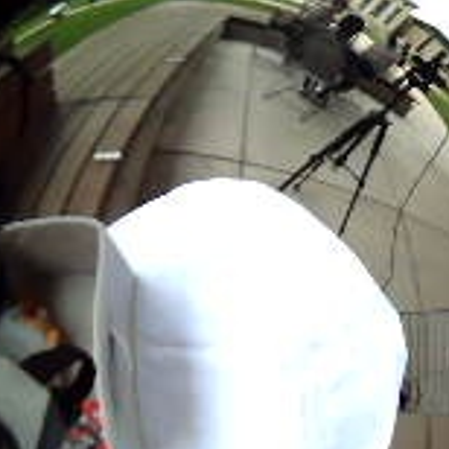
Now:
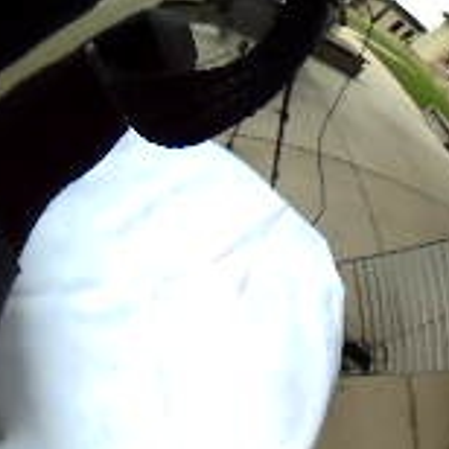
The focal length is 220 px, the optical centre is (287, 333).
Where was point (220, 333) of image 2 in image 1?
[337, 387]
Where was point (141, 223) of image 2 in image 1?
[291, 302]
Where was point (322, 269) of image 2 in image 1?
[395, 343]
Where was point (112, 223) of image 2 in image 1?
[270, 298]
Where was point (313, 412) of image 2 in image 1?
[379, 441]
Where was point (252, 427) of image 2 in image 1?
[345, 448]
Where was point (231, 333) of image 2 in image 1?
[343, 387]
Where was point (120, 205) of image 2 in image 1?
[275, 283]
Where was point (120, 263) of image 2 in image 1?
[279, 332]
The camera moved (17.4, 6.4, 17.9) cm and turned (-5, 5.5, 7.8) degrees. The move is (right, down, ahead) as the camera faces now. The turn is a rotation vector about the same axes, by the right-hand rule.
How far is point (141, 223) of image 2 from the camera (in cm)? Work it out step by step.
Match in image 1: (291, 302)
Lens distortion: too large to triangulate
Depth by eye: about 27.0 cm
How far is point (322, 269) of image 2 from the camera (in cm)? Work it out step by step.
Match in image 1: (395, 343)
Lens distortion: too large to triangulate
Depth by eye: about 42.1 cm
